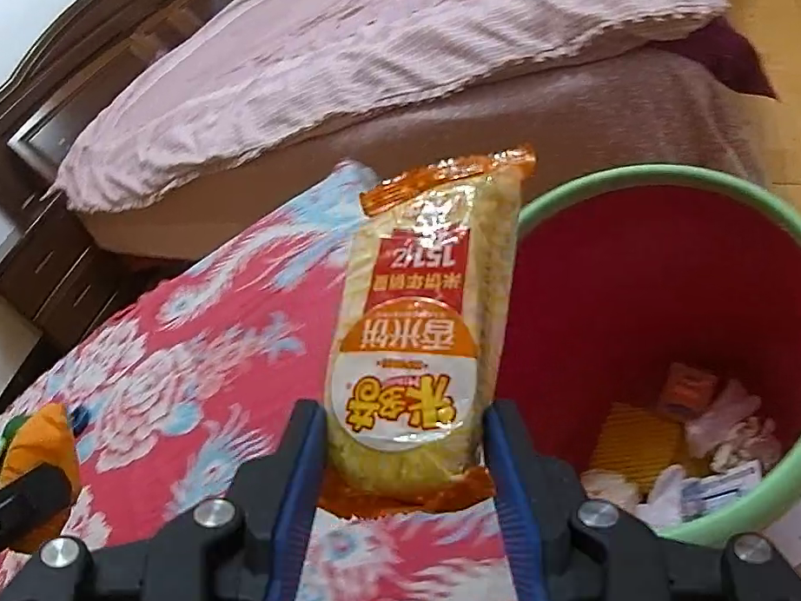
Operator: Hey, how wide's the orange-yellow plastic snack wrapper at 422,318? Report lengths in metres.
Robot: 0.040 m
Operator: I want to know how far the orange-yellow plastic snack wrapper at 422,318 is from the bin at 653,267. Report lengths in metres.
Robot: 0.291 m
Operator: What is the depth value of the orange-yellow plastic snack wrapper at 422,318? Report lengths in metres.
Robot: 0.120 m
